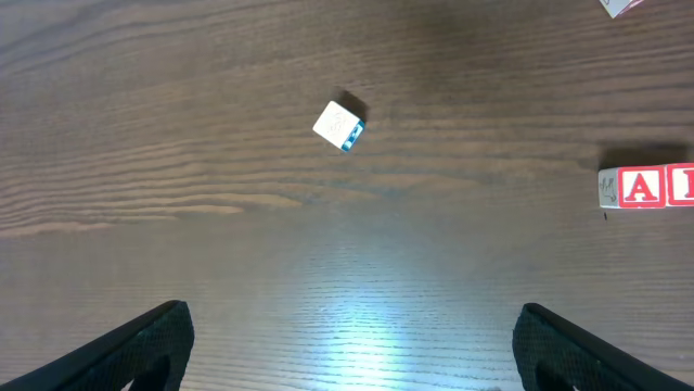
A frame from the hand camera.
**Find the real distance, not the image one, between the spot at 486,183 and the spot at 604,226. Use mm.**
98 millimetres

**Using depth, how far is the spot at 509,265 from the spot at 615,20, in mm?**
216 millimetres

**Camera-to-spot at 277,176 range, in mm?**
341 millimetres

